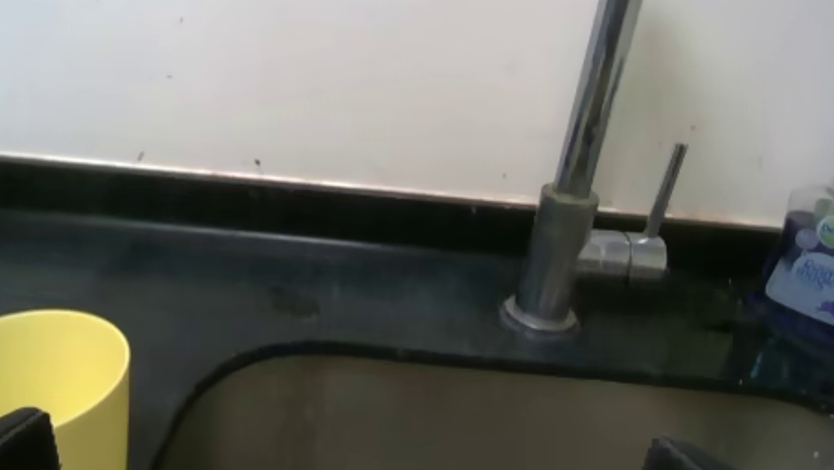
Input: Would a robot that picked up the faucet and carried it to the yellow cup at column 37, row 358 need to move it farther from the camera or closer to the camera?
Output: closer
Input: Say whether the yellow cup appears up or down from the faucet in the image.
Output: down
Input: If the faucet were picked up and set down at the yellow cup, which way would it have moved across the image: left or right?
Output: left
